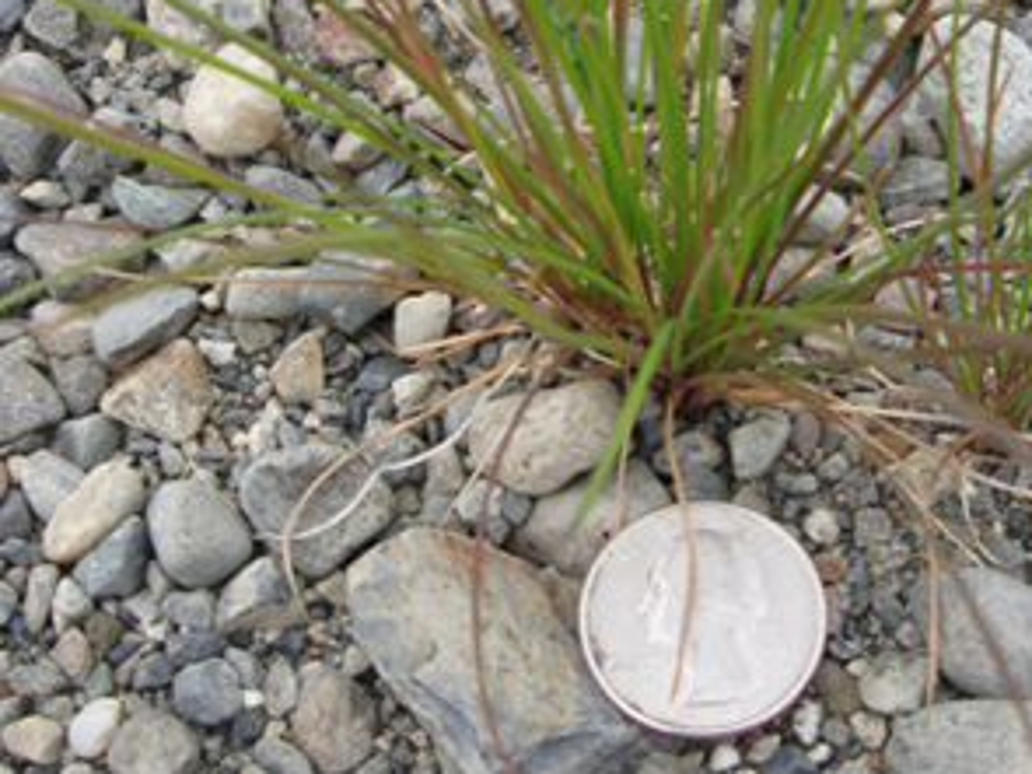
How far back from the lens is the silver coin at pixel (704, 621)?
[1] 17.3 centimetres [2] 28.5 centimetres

[2] 28.5 centimetres

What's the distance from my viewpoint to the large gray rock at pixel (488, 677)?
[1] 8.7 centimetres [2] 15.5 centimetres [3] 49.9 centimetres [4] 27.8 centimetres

[4] 27.8 centimetres

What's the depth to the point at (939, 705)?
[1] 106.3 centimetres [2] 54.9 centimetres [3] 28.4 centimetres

[3] 28.4 centimetres

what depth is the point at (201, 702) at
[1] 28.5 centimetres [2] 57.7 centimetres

[1] 28.5 centimetres

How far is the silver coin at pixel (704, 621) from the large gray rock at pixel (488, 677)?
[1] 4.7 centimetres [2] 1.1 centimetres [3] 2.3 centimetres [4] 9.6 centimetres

[3] 2.3 centimetres

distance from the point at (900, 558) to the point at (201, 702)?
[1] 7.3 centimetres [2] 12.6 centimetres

[1] 7.3 centimetres

